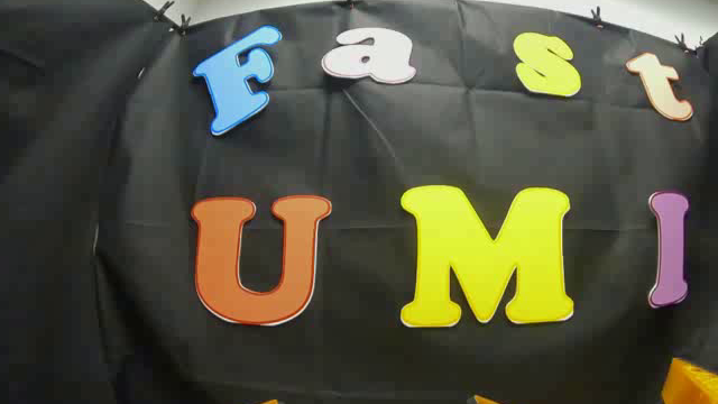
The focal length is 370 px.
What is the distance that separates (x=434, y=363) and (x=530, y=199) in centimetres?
42.2

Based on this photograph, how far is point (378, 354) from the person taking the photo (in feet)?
2.061

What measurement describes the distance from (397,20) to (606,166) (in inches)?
27.68

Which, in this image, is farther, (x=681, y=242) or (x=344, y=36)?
(x=344, y=36)

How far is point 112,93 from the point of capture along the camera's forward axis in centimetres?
78.8

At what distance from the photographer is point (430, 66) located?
2.732 feet

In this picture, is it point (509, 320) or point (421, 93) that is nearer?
point (509, 320)

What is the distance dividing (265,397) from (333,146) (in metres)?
0.635

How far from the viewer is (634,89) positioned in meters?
0.750

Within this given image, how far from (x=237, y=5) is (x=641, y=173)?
1.331 metres

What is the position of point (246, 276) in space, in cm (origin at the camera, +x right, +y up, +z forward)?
(-24.1, -17.2, 71.7)

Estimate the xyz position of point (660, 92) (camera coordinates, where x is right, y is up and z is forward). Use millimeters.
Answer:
(864, 420, 736)

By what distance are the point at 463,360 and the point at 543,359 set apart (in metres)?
0.167

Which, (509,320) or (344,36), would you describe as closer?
(509,320)

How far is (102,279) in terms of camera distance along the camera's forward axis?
69.1cm

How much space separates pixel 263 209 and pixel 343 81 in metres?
0.400

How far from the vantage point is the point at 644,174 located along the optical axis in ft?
2.180

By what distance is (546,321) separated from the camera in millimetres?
603

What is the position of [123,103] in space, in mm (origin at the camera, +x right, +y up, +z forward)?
(-660, 342, 825)

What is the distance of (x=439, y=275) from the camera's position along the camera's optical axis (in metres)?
0.654

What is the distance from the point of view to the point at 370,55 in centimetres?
86.9
